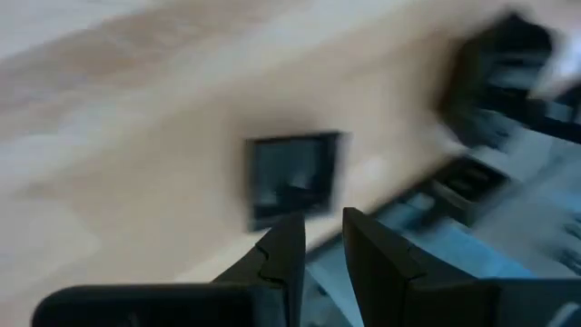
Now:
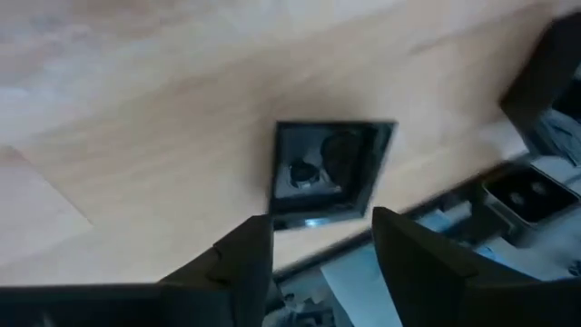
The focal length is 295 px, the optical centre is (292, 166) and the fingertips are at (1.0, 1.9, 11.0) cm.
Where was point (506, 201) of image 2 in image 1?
[453, 188]
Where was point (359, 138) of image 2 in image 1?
[320, 147]
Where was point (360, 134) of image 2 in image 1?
[320, 144]
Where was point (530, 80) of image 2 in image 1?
[450, 88]
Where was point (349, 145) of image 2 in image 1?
[312, 154]
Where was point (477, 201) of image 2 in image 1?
[430, 190]
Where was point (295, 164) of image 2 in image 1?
[268, 173]
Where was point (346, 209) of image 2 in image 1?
[320, 209]
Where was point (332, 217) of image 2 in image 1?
[310, 217]
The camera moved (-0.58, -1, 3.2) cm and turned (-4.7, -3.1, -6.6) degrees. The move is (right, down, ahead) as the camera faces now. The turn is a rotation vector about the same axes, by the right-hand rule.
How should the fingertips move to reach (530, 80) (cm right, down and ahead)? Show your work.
In image 1: (450, 88)
Lens distortion: small
Without the rotation = (450, 88) rotated by (4.7, 3.1, 6.6) degrees = (485, 79)
Shift in x = 485 − 530 = -45 px
Pixels from centre = 485 − 292 = 193 px
Depth = (focal length × move right − pixels from centre × move ahead) ÷ shift = (295 × (-0.58) − 193 × 3.2) ÷ (-45) = (-171.1 − 617.6) ÷ (-45) = -788.7 ÷ (-45) = 17.5 cm
Right of the camera ≈ 14.3 cm
Down from the camera ≈ -5.2 cm
Offset = (right, down, depth) − fingertips = (14.3, -5.2, 17.5) − (1.0, 1.9, 11.0) = (13.3, -7.1, 6.5) cm
Is that point where the fingertips would close? no
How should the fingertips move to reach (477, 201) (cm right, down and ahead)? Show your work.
In image 1: (430, 190)
Lens distortion: small, but the point shifts too little to triangulate reliably
Depth by eye ≈ 21.4 cm
Right of the camera ≈ 13.6 cm
Down from the camera ≈ 2.5 cm
Offset = (right, down, depth) − fingertips = (13.6, 2.5, 21.4) − (1.0, 1.9, 11.0) = (12.6, 0.6, 10.4) cm
Is that point where the fingertips would close? no
